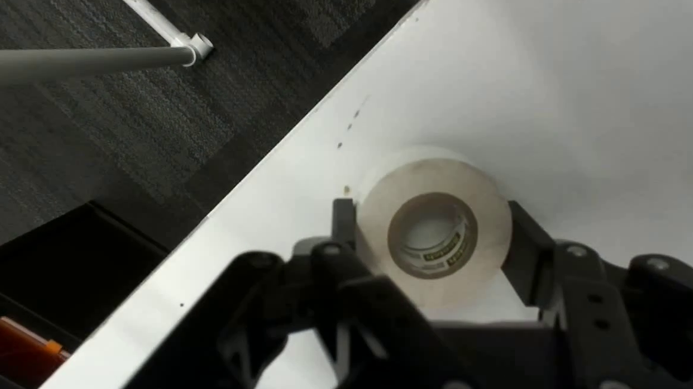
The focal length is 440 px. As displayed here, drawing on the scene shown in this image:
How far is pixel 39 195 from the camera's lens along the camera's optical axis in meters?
1.007

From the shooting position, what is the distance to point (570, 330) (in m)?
0.085

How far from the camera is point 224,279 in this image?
4.23 inches

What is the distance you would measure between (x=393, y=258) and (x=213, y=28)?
0.883 meters

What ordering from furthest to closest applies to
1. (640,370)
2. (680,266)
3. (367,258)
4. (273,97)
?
(273,97) → (367,258) → (680,266) → (640,370)

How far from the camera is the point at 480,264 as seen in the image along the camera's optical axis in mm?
151

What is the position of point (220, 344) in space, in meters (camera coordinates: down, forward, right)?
(0.030, 0.086, -0.025)

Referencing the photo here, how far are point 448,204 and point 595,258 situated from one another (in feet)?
0.162

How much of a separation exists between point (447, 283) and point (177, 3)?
0.927 meters

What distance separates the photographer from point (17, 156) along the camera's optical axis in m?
0.983

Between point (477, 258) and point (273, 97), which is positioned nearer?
point (477, 258)

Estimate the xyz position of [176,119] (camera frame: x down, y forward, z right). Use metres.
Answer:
(-0.163, 0.955, -0.370)

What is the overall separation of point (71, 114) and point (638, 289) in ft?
3.595

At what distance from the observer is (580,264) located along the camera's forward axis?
4.59 inches

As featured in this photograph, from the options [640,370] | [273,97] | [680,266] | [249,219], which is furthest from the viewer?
[273,97]

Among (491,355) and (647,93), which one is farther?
(647,93)

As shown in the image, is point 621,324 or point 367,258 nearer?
point 621,324

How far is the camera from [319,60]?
92.2 centimetres

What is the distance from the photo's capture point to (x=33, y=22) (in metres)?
0.900

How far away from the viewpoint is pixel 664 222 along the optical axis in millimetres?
172

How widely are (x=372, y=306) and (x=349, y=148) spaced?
0.274 feet

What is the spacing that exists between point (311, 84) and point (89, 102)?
0.481m

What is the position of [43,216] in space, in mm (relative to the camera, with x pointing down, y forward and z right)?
(51, 1022, -708)
